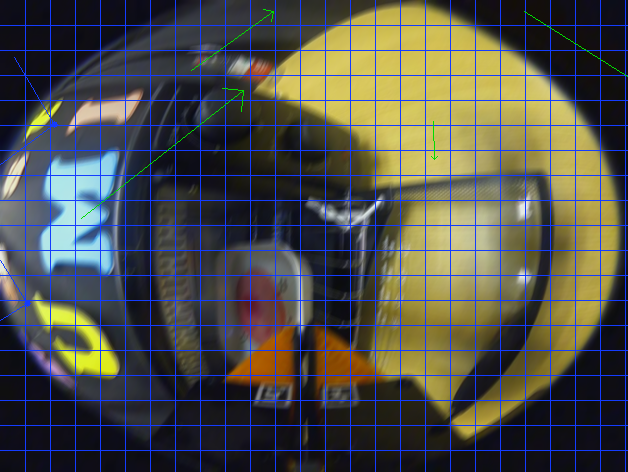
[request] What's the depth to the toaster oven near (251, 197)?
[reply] 5.2 in
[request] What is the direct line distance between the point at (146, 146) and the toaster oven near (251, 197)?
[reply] 3.1 in
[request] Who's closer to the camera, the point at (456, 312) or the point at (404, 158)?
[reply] the point at (456, 312)
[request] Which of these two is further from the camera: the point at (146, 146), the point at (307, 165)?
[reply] the point at (307, 165)
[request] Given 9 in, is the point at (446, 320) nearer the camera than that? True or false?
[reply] true
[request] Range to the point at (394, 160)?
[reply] 6.6 in
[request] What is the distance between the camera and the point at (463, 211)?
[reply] 5.0 in
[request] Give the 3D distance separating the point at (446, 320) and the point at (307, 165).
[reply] 6.5 in
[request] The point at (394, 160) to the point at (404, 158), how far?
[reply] 0.4 in
